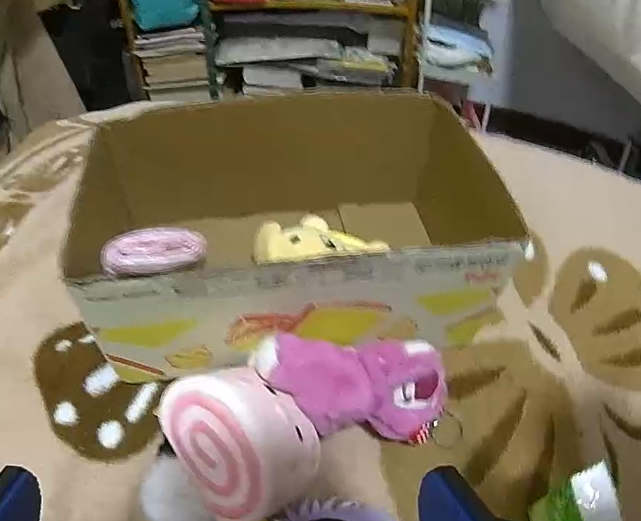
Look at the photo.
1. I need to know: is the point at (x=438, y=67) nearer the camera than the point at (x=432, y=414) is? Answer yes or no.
No.
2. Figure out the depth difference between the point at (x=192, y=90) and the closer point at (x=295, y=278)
Depth difference is 87.2 cm.
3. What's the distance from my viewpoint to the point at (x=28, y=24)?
The point at (x=28, y=24) sits about 84.8 cm away.
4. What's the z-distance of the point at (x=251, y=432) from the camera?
Maybe 19.4 cm.
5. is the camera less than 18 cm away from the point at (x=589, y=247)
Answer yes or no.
No.
